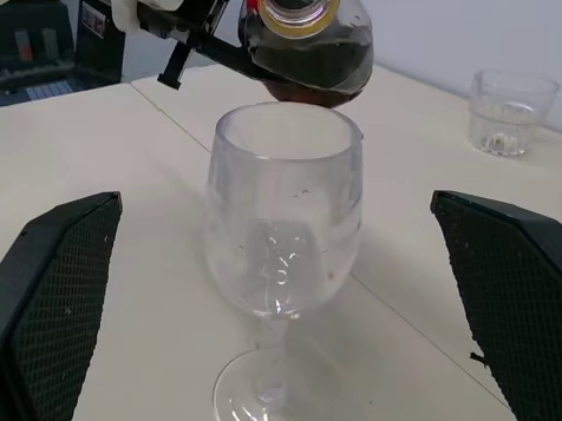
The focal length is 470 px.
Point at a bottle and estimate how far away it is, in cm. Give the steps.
Position in the image: (305, 28)
Endpoints: (255, 62), (359, 2)
Span in pixels = sqrt((359 - 255)^2 + (62 - 2)^2) = 120 px
Actual span ≈ 5.2 cm
Depth = focal length * actual span / span in pixels = 470 * 5.2 / 120 = 20.4 cm
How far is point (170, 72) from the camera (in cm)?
25.9
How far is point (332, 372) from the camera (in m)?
0.294
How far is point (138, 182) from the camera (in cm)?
48.4
